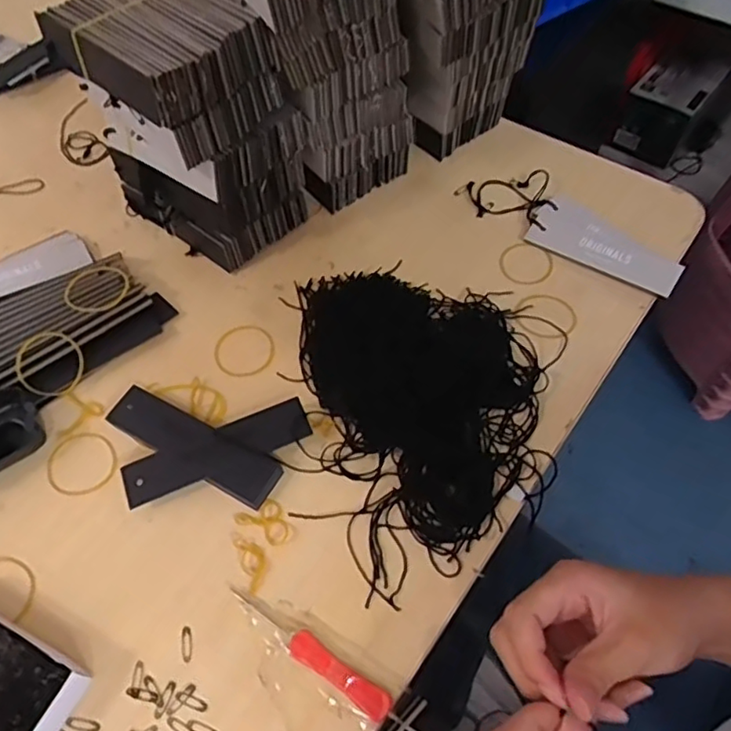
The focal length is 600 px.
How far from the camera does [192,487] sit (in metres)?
0.401

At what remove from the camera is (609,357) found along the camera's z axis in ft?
1.495

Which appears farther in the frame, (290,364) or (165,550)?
(290,364)

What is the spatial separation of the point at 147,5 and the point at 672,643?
49.7cm

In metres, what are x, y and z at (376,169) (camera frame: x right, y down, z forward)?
(0.010, -0.180, 0.551)

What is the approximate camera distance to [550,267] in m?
0.505

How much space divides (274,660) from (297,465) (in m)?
0.120

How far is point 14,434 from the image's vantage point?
421 mm

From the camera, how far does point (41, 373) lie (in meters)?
0.436

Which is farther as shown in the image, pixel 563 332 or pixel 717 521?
pixel 717 521

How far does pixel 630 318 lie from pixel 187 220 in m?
0.368

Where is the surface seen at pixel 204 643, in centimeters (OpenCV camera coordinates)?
(-9.4, 16.3, 35.1)

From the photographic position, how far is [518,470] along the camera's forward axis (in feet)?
1.334

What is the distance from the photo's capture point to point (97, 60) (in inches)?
14.90

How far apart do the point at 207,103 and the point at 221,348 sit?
0.175 metres

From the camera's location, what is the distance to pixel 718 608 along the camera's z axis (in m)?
0.318

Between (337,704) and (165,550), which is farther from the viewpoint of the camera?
(165,550)

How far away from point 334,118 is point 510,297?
203 millimetres

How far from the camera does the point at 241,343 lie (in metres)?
0.469

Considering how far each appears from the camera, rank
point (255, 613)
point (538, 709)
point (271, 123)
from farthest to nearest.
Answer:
point (271, 123) > point (255, 613) > point (538, 709)

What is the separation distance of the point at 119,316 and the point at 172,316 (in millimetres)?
40

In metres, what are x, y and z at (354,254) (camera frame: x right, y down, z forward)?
(-0.010, -0.096, 0.519)

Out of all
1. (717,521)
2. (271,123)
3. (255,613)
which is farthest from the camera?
(717,521)
